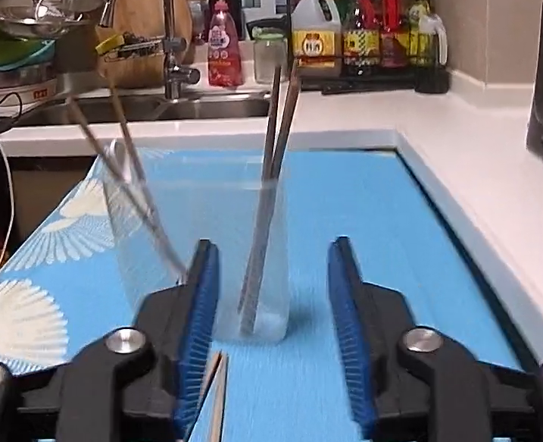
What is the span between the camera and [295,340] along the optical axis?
40.7 centimetres

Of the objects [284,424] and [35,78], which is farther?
[35,78]

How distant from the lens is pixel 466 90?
0.975 meters

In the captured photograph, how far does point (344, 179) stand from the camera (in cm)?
72.6

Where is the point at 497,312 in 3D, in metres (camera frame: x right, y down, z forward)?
(0.220, 0.097, 0.415)

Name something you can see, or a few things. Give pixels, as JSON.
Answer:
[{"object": "glass", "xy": [258, 252]}]

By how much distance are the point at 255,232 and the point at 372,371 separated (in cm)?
28.2

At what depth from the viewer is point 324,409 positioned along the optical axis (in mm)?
333

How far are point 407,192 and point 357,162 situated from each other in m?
0.134

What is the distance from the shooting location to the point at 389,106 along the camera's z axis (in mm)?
976

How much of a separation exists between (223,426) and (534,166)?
0.555 meters

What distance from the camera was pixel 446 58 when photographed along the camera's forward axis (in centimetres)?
109.8

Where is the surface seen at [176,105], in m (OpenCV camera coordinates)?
(-0.257, -0.307, 1.212)

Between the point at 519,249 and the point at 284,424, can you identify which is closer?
the point at 284,424

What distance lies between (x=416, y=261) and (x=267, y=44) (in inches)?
37.51

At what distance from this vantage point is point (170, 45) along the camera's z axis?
1.184 metres

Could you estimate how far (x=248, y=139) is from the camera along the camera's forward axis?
834mm

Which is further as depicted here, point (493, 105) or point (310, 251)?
point (493, 105)
